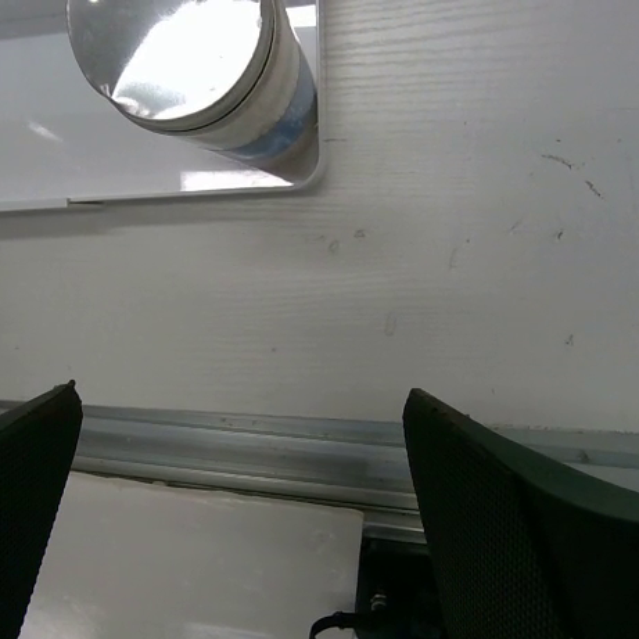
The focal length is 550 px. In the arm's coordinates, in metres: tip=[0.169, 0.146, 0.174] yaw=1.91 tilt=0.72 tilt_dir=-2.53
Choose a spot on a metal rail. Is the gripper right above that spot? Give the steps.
Metal rail: pixel (236, 444)
Spot straight below the gripper: (319, 314)
Gap right in the image ≈ -0.050 m
Gap up in the image ≈ -0.084 m
Image right, in the arm's axes = (cos(yaw), sin(yaw)) = (cos(1.91), sin(1.91)) = (-0.333, 0.943)
Image up, in the arm's axes = (-sin(yaw), cos(yaw)) = (-0.943, -0.333)
Move = gap right · image right + gap up · image up = -0.050 · (-0.333, 0.943) + (-0.084) · (-0.943, -0.333) = (0.096, -0.019) m
New position = tip + move = (0.169, 0.146) + (0.096, -0.019) = (0.265, 0.127) m
Length of the move = √(0.096² + (-0.019)²) = 0.098 m
Lined up (within 0.02 m)? 0.098 ≥ 0.02, so no
